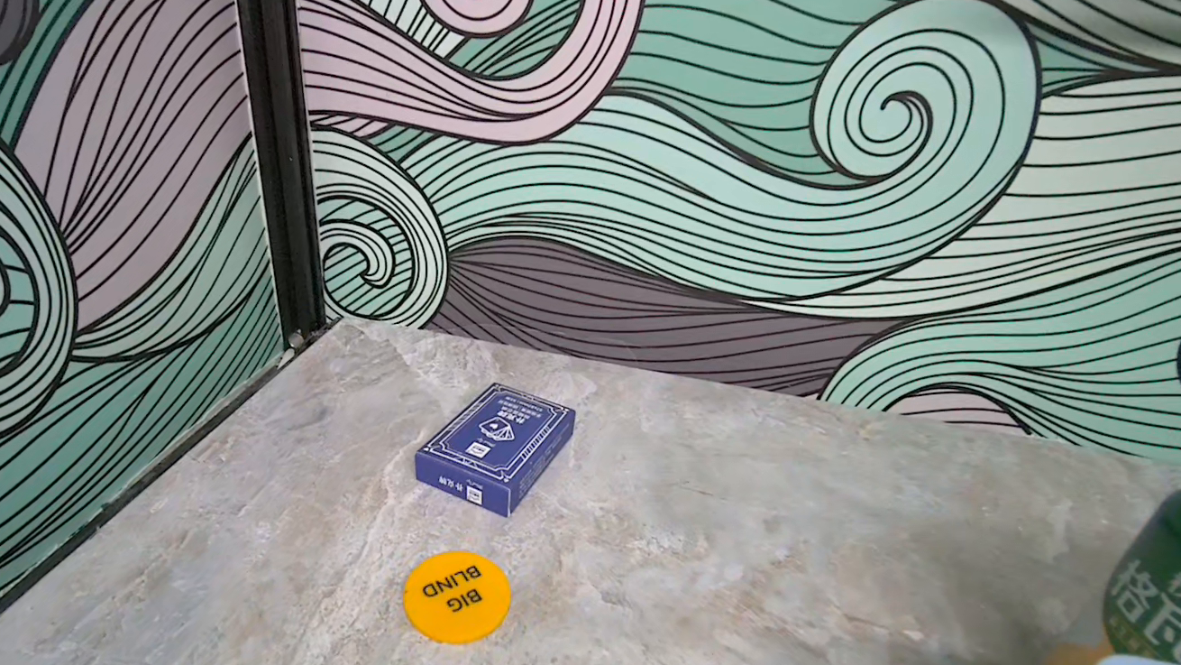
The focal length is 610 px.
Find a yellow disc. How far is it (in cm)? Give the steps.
Position in the image: (457, 589)
Endpoints: (403, 597), (509, 597)
Apparent size = 509 − 403 = 106 px
Physical size ≈ 4.9 cm
Distance from the camera = focal length × physical size ÷ apparent size = 610 × 4.9 ÷ 106 = 28.2 cm
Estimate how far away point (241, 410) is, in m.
0.395
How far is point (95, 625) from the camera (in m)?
0.257
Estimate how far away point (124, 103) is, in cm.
34.0
